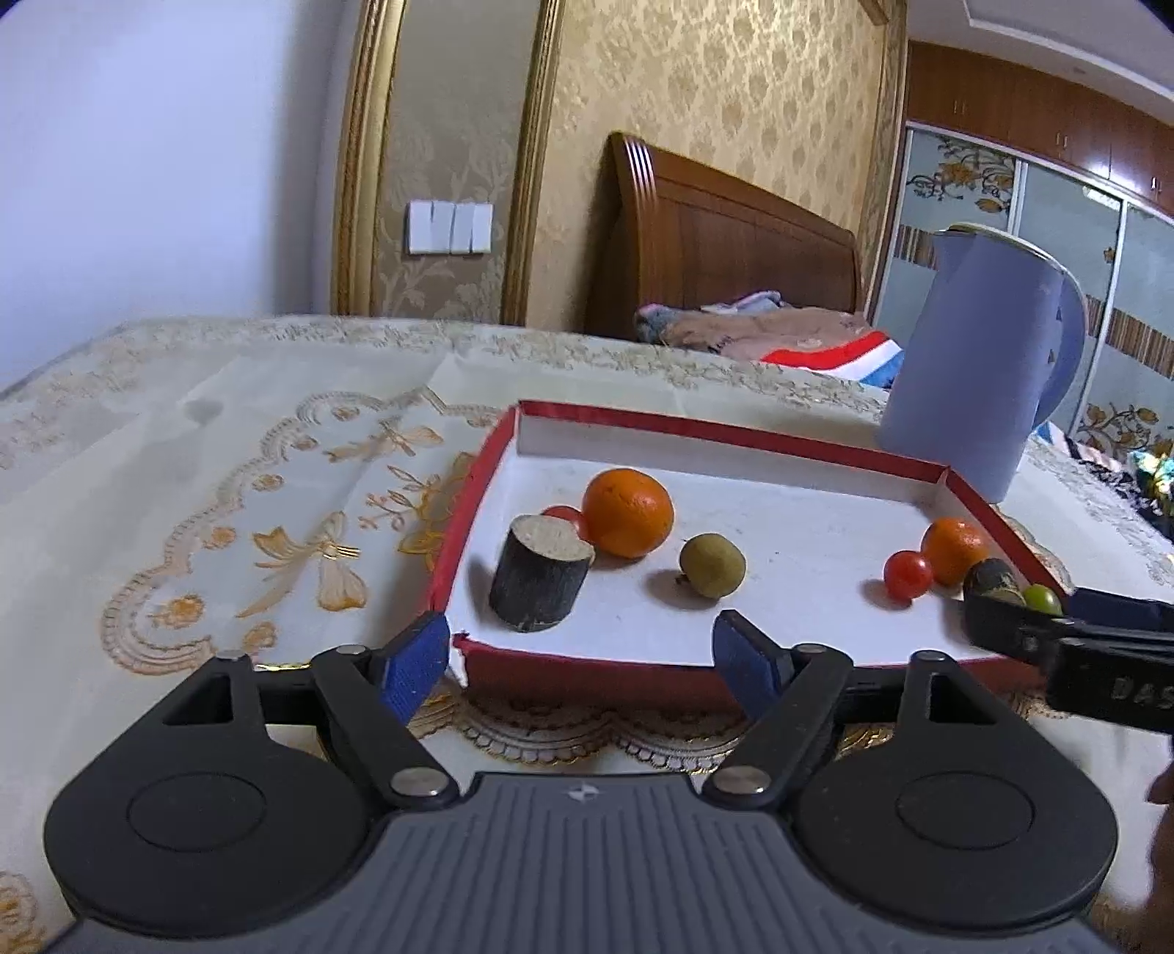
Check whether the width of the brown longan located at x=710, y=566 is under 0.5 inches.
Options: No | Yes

No

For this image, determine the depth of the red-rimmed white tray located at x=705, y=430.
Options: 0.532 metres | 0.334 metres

0.334 metres

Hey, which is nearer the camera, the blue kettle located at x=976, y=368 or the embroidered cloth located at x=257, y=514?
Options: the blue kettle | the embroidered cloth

the embroidered cloth

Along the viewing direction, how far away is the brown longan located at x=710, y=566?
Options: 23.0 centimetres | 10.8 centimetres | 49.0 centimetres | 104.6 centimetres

23.0 centimetres

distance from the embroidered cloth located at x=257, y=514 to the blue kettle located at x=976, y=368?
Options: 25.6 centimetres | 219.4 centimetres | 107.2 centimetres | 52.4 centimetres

52.4 centimetres

